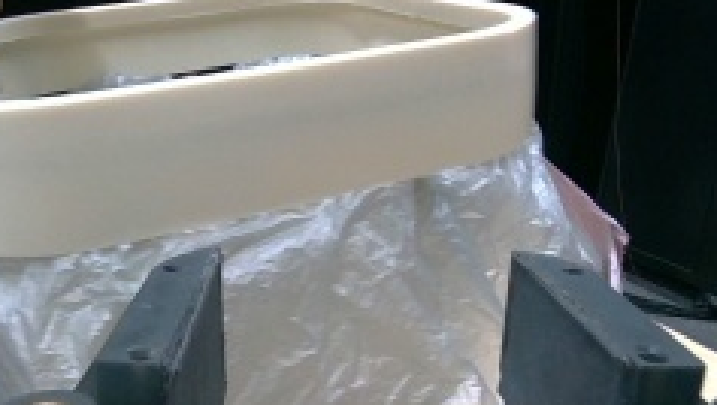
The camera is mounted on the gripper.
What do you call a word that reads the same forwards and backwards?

A palindrome

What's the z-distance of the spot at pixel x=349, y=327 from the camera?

The spot at pixel x=349, y=327 appears at a camera distance of 16.9 cm.

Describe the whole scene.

Two dark gripper jaws reach in from the bottom of the view, facing a cream-coloured rim with rounded corners. Crinkly clear plastic film hangs below the rim. The background is mostly dark, with something pinkish behind the film on the right.

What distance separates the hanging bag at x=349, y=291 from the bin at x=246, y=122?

In the real scene, the hanging bag at x=349, y=291 and the bin at x=246, y=122 are separated by 5.2 cm, point to point.

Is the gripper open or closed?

The gripper is open, with its two jaws apart.

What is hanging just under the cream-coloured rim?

Crinkled clear plastic film

